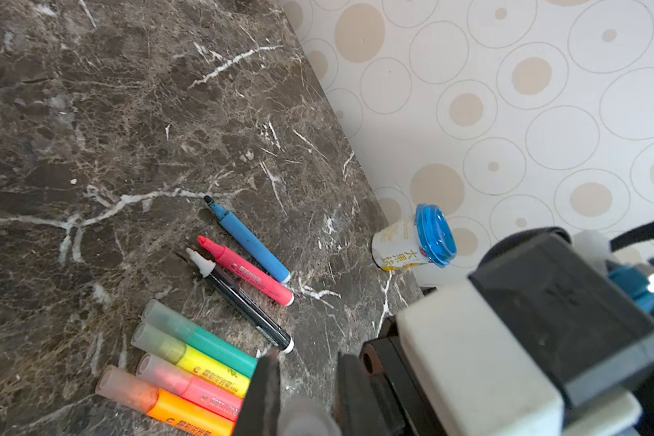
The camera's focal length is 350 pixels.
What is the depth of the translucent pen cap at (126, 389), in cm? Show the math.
Physical span ≈ 3.8 cm
Opposite edges: (101, 377), (155, 403)
Span in the image = sqrt((155 - 101)^2 + (403 - 377)^2) = 60 px
Distance from the camera = focal length * physical span / span in the image = 350 * 3.8 / 60 = 22.2 cm
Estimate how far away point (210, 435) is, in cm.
25.0
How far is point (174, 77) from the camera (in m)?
0.38
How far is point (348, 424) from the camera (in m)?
0.07
